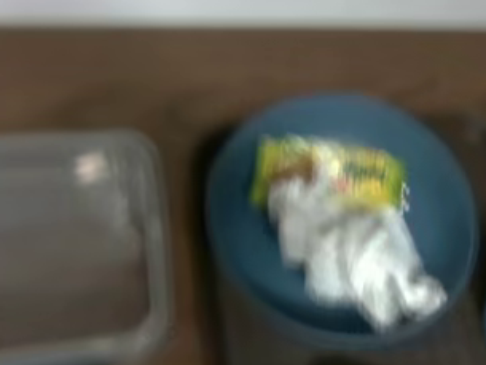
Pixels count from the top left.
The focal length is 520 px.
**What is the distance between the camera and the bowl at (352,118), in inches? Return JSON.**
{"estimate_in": 16.9}

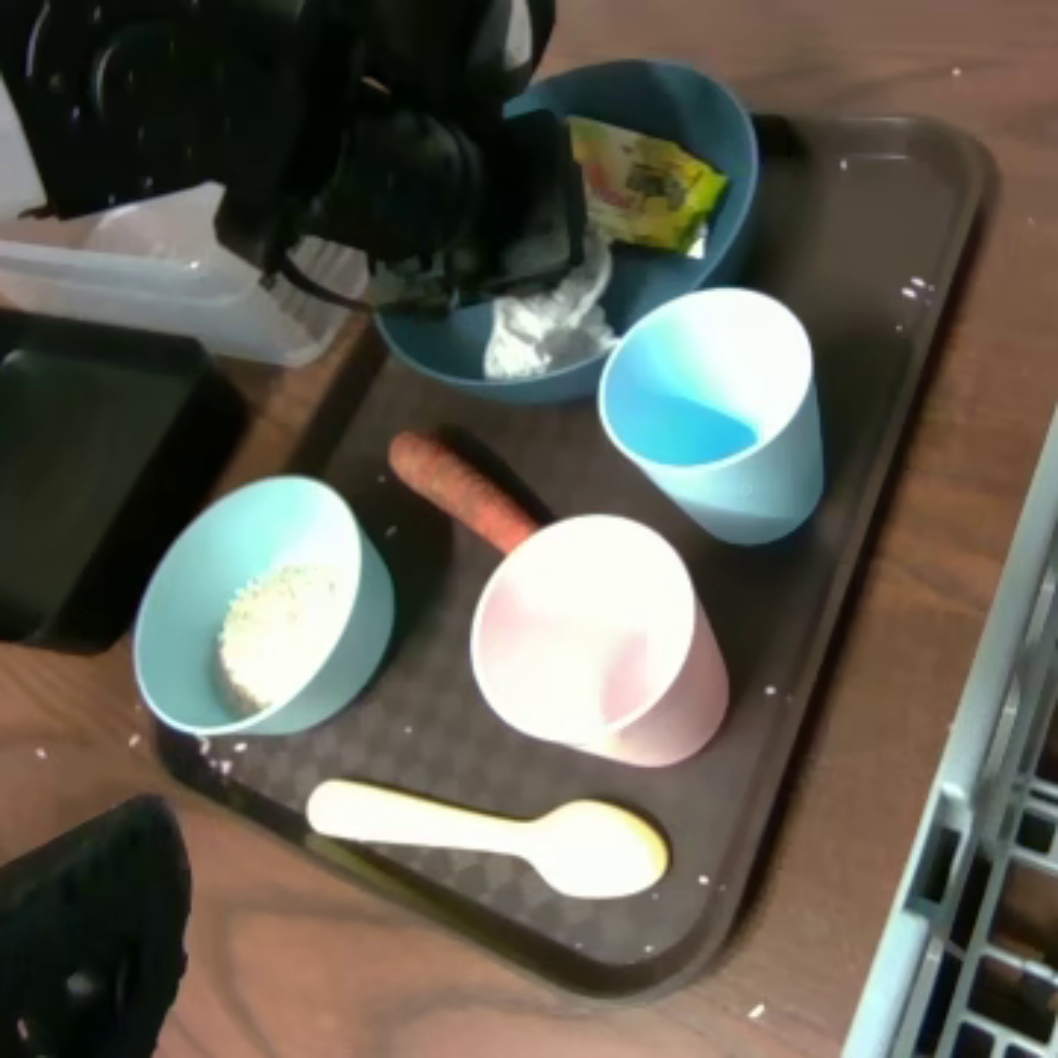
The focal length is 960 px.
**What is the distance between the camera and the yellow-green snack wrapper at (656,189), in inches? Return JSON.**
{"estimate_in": 17.9}

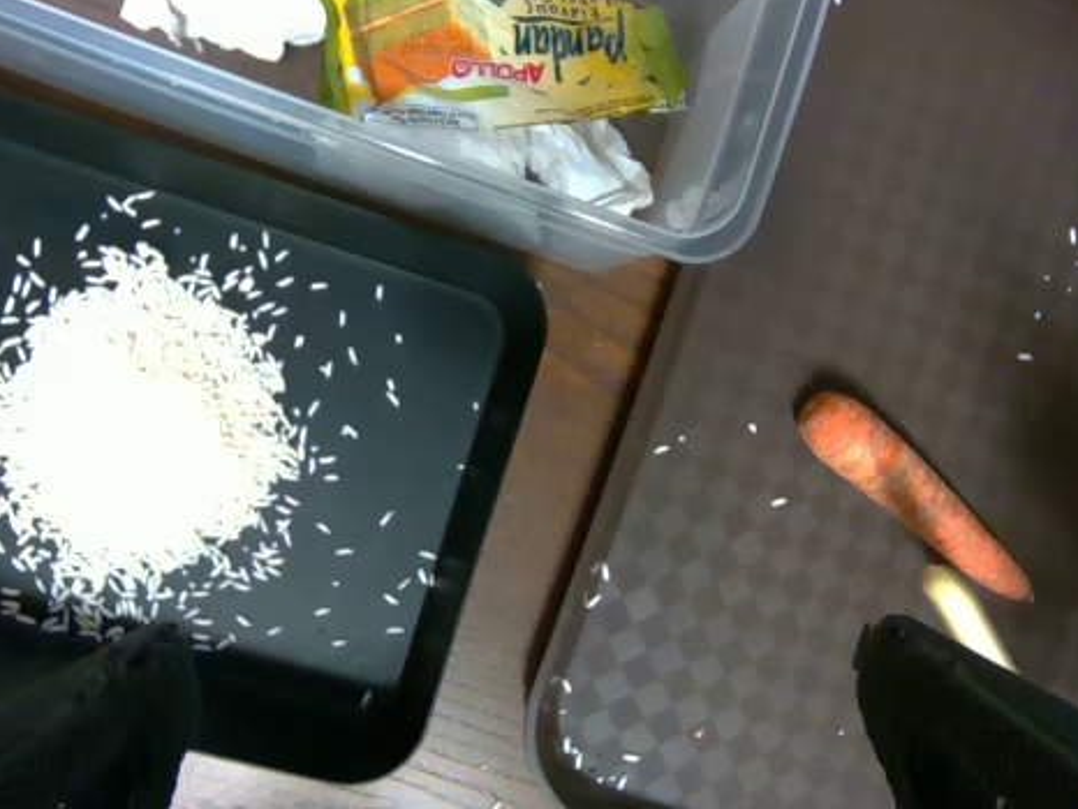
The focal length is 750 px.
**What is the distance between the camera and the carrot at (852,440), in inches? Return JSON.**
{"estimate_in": 11.9}

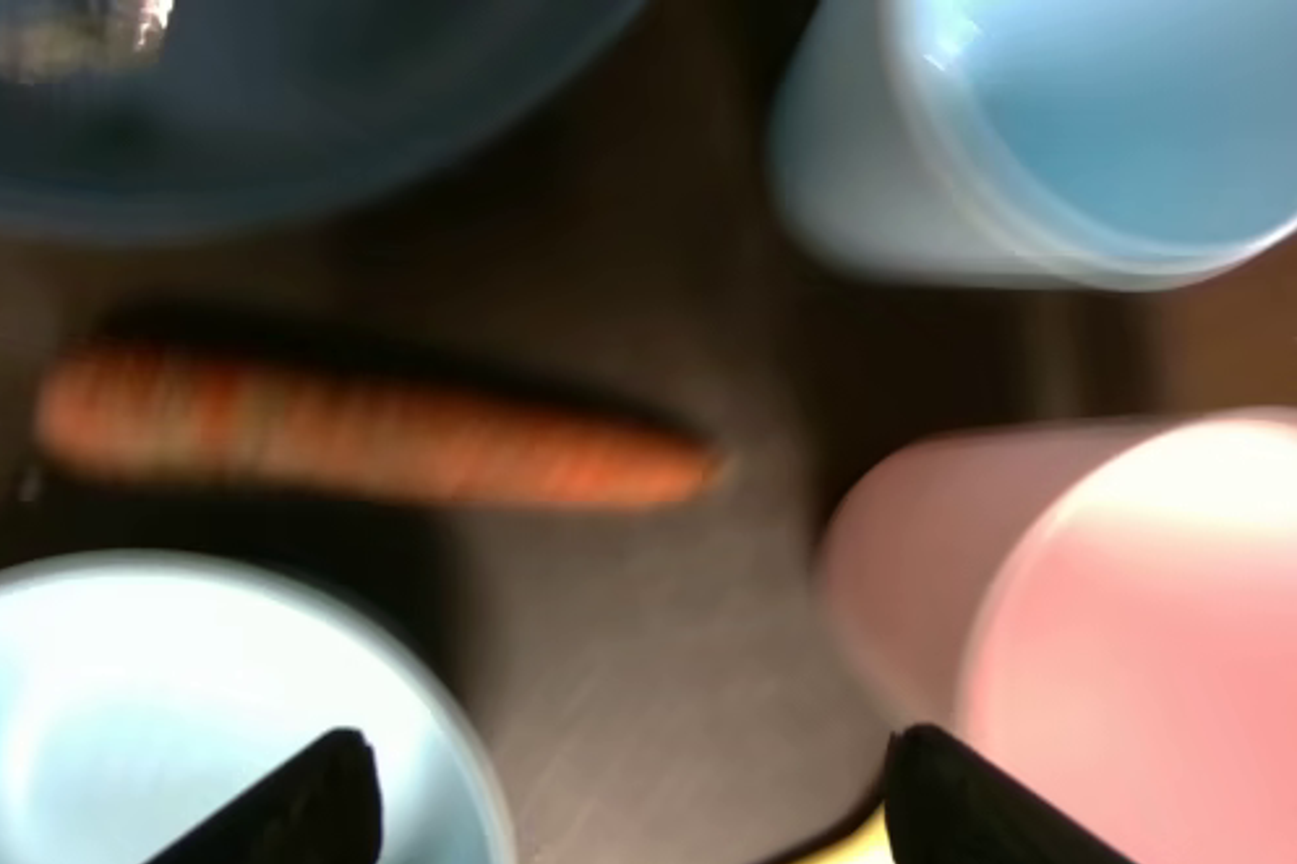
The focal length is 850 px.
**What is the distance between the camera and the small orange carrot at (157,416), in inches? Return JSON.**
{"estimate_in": 6.0}

